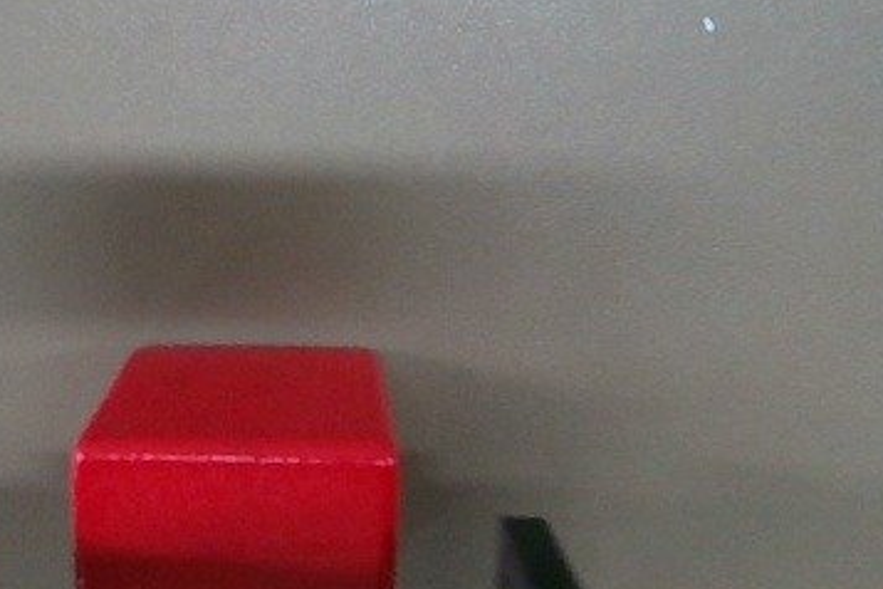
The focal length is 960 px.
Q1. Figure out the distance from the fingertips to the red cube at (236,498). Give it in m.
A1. 0.030 m

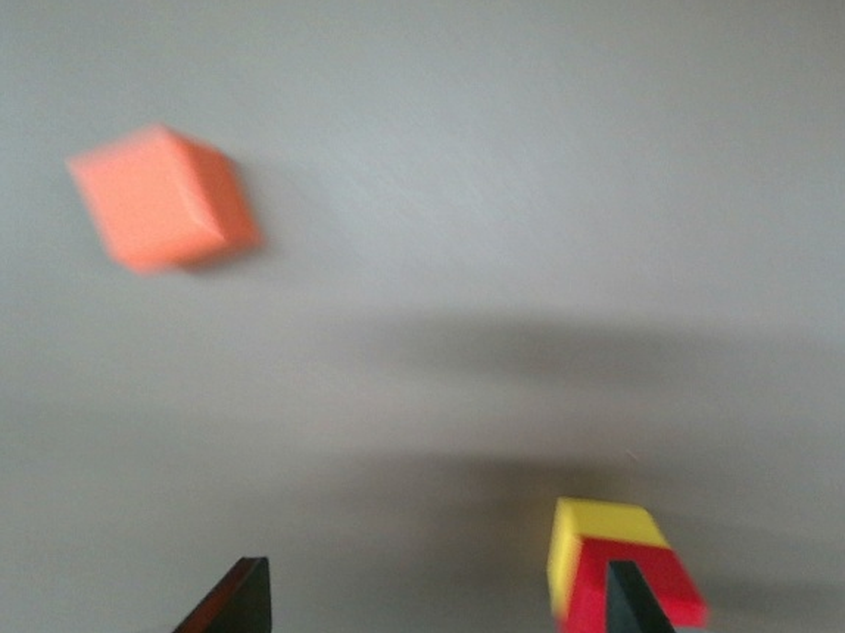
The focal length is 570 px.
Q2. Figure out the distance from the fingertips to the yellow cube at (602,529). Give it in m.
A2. 0.158 m

